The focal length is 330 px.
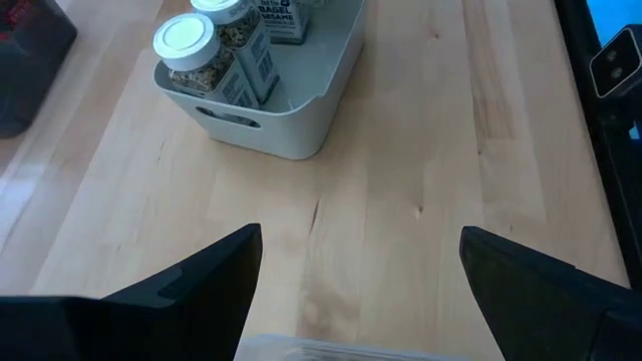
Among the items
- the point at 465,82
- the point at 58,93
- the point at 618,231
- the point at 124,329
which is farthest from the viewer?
the point at 58,93

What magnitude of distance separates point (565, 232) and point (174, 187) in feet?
1.106

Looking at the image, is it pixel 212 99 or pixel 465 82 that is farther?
pixel 465 82

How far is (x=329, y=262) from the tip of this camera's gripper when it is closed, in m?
0.159

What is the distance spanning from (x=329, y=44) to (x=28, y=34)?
33.4 centimetres

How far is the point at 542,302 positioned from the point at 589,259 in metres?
0.229

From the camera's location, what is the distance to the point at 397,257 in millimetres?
257

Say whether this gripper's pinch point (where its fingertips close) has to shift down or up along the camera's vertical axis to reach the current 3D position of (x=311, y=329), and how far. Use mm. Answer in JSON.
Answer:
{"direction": "down", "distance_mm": 90}

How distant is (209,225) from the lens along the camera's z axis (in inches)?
11.34

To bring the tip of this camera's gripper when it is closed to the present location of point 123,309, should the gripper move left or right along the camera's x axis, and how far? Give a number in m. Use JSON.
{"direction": "left", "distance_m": 0.039}

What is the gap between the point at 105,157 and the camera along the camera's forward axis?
33.2cm

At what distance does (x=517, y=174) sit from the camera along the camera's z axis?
27.3cm

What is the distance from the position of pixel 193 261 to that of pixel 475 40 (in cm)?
36.5

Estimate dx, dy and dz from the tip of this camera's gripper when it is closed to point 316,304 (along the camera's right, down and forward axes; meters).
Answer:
(-0.016, 0.074, 0.141)

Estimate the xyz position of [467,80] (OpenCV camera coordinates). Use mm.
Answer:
(142, -102, 319)

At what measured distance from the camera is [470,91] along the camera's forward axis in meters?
0.313

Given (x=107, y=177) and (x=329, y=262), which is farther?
(x=107, y=177)

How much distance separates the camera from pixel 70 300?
0.038m

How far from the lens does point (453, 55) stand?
0.333m

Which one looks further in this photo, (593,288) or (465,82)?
(465,82)

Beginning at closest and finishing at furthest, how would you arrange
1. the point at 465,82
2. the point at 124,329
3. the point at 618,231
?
the point at 124,329, the point at 618,231, the point at 465,82

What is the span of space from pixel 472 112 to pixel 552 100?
73mm

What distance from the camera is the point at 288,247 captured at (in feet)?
0.890

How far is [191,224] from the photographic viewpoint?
0.291 m

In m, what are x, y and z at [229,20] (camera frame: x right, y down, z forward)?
(-0.072, -0.125, 0.246)

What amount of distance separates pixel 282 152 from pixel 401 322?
0.170 metres

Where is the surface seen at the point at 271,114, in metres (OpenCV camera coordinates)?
(-0.037, -0.049, 0.228)
